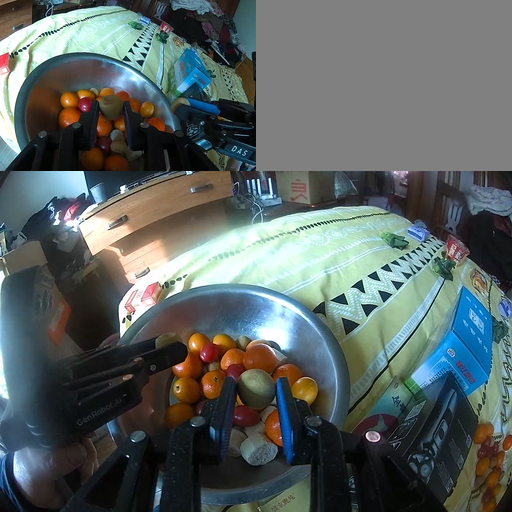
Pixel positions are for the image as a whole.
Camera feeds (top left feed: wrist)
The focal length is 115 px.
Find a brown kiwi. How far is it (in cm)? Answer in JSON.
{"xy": [110, 106], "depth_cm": 10.9}
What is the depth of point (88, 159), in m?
0.130
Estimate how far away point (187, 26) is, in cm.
124.0
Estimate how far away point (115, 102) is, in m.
0.113
